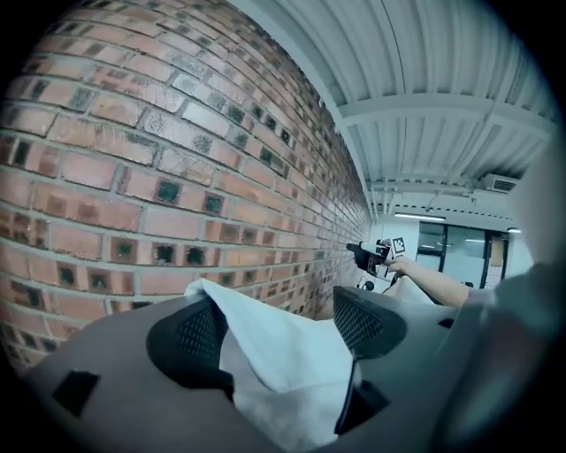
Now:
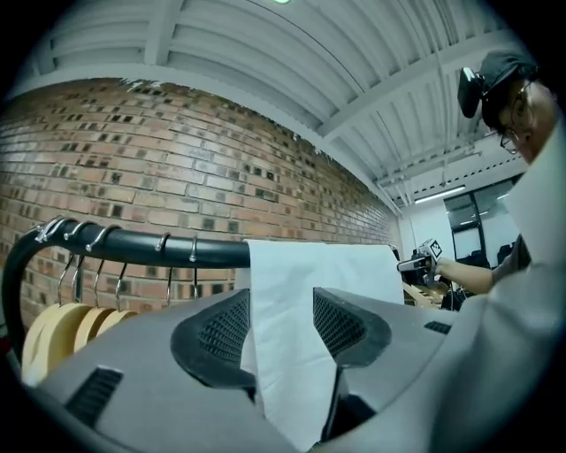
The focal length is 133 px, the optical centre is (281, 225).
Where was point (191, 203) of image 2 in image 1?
[143, 146]
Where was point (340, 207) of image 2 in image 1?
[340, 202]
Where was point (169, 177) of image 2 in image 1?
[120, 91]
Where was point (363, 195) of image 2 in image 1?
[358, 193]
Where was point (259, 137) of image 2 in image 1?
[284, 81]
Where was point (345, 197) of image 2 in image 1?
[346, 192]
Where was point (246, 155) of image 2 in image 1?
[261, 94]
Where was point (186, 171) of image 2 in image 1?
[154, 85]
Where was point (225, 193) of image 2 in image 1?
[211, 139]
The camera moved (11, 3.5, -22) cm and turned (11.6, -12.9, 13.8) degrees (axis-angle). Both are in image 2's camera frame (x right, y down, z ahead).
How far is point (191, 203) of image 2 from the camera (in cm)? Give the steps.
Match in image 1: (143, 146)
Lens distortion: too large to triangulate
Estimated depth ≈ 44.8 cm
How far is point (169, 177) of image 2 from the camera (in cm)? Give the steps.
Match in image 1: (120, 91)
Lens distortion: too large to triangulate
Estimated depth ≈ 40.9 cm
